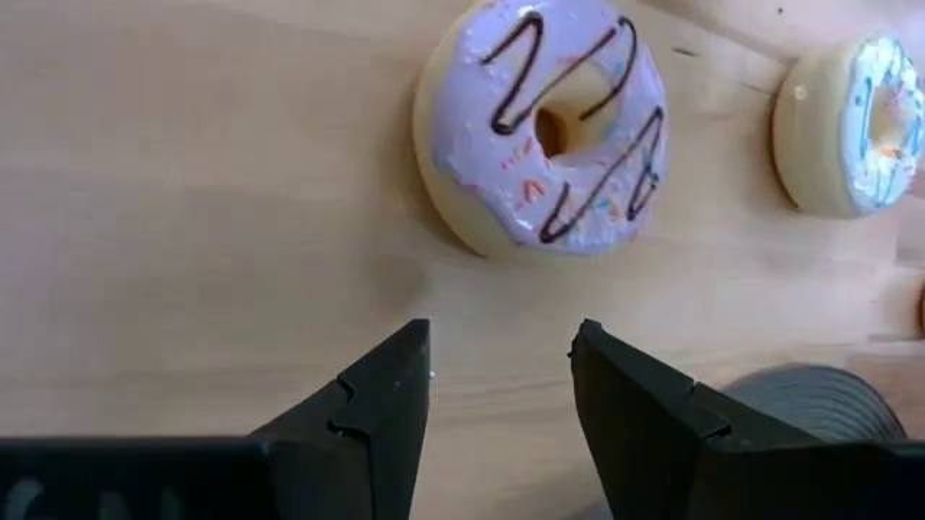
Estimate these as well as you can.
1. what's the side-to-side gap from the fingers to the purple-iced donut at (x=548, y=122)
1.6 cm to the right
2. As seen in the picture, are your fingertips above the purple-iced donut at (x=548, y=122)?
no
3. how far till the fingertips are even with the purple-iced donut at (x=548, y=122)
5.9 cm
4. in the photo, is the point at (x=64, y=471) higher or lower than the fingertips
lower
